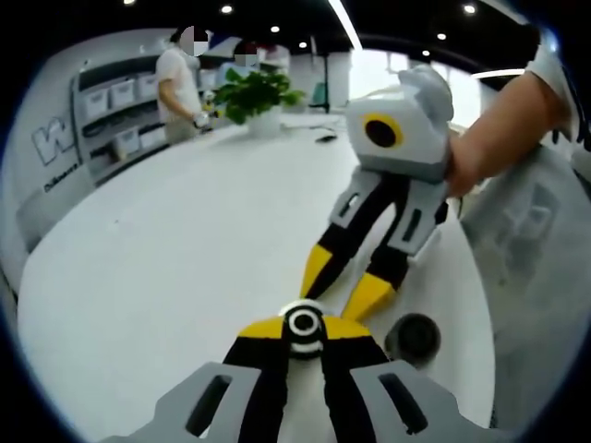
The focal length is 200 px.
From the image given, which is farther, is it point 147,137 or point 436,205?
point 147,137

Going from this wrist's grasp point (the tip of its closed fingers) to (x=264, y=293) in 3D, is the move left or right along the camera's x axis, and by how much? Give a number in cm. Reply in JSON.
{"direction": "left", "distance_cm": 3.5}

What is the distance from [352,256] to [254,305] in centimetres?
9.3

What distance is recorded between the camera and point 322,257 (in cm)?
15.1

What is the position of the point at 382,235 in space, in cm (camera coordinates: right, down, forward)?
(9.8, 1.1, 21.9)

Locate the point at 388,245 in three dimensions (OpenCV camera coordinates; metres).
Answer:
(0.058, 0.013, 0.120)

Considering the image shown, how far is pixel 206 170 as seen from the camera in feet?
1.430

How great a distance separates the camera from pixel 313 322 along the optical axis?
0.120 meters

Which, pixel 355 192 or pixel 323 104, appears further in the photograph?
pixel 323 104

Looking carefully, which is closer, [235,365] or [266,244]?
[235,365]

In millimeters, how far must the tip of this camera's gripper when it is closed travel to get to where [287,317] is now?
15

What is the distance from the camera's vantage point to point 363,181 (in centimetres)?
15.9

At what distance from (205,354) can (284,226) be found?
167mm

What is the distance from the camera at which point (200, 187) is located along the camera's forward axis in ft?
1.145

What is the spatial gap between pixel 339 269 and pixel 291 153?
412mm

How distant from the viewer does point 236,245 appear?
0.698 ft

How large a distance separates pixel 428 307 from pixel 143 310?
0.880ft

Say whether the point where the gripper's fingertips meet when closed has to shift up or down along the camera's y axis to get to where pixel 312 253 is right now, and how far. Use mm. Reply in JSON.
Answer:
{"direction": "up", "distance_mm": 37}

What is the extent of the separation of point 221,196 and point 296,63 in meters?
5.012

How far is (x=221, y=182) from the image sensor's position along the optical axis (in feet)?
1.195

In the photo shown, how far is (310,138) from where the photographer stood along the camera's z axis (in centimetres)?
64.9

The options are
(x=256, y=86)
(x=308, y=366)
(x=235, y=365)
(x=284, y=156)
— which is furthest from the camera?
(x=256, y=86)

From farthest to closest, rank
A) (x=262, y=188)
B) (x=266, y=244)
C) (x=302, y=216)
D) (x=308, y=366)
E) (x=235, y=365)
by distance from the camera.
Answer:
(x=262, y=188)
(x=302, y=216)
(x=266, y=244)
(x=308, y=366)
(x=235, y=365)

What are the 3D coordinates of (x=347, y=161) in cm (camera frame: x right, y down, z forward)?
(11.3, -15.6, 44.0)

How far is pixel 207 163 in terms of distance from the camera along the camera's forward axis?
18.95 inches

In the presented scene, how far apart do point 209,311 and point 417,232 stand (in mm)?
173

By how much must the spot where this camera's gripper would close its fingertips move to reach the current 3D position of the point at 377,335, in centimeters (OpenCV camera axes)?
(5.5, 2.5, 0.9)
